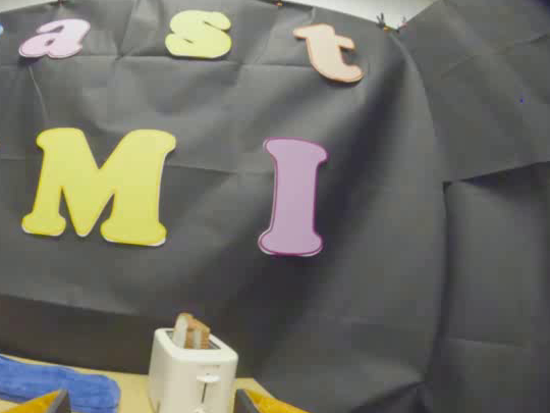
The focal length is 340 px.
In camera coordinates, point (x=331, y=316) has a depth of 70.5 centimetres.
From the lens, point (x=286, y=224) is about 72.2 centimetres away.
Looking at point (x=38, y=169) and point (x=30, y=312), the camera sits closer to point (x=30, y=312).
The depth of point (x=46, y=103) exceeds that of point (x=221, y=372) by 27.5 centimetres.
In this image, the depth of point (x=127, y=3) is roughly 91.7 centimetres.
